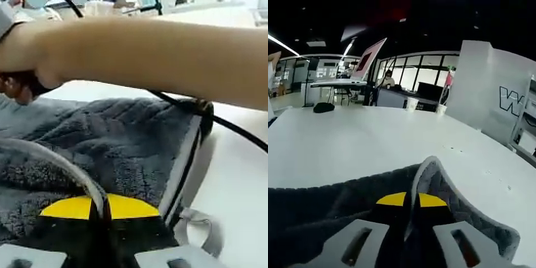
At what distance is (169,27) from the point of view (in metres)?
0.132

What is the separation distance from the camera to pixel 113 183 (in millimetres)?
128

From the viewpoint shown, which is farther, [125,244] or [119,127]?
[119,127]

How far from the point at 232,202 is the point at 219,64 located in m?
0.087

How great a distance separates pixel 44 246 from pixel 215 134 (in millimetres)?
159

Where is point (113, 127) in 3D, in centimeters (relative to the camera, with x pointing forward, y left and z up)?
(17.4, 1.6, 0.5)

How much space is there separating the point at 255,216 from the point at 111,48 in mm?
139

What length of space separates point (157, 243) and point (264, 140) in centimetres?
13.1

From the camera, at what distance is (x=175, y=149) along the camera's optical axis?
0.142 meters

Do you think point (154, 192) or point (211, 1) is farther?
point (211, 1)

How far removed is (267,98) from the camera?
13.8 centimetres

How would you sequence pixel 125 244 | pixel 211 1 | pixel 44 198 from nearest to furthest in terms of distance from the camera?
pixel 125 244 → pixel 44 198 → pixel 211 1

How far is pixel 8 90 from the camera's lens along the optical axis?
0.162 m

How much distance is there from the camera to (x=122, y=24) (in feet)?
0.433

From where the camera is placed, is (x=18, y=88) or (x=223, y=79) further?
(x=18, y=88)

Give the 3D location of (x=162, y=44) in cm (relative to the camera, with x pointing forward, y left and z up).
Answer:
(13.1, -1.9, 5.6)

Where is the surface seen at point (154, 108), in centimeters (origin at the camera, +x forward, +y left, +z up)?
(17.7, -1.7, 2.0)

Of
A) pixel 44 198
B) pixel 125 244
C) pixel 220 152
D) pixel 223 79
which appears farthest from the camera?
pixel 220 152

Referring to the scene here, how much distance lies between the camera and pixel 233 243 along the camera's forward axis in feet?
0.323

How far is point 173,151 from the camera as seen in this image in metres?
0.141

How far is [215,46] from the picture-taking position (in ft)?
0.421

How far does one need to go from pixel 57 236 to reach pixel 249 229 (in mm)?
99

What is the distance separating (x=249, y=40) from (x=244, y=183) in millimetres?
95
